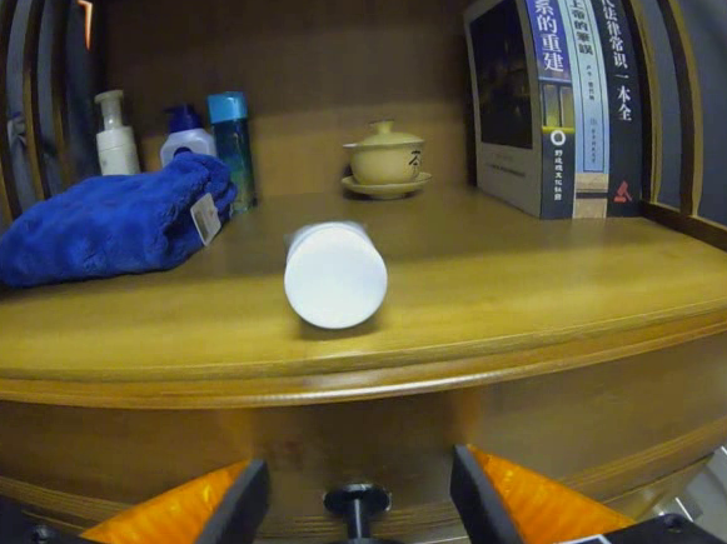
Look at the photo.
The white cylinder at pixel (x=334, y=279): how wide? 3.6 cm
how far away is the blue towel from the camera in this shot 22.7 cm
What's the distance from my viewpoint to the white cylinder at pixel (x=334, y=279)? 14.4 cm
